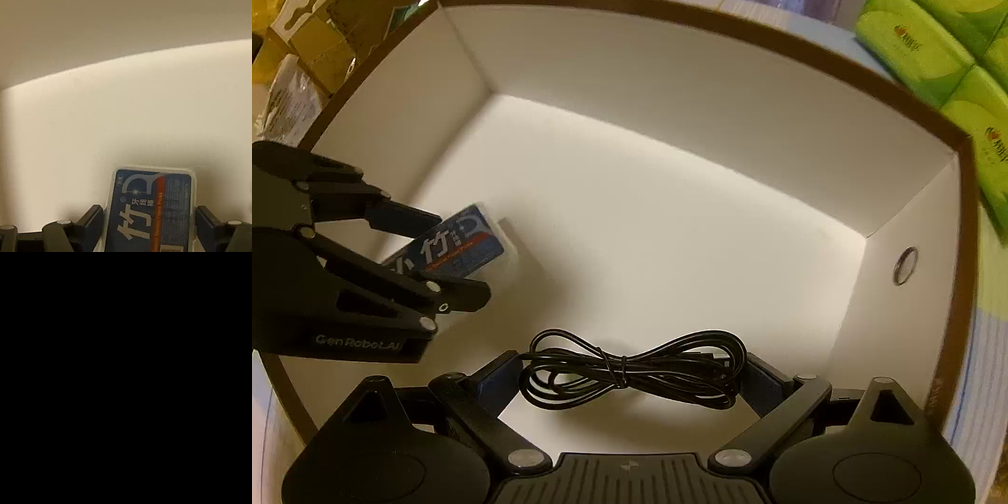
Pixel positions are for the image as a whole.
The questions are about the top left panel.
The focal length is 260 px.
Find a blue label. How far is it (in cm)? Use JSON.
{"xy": [151, 205], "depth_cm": 14.7}
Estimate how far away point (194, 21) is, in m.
0.203
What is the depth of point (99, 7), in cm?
16.1
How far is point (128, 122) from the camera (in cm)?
21.2
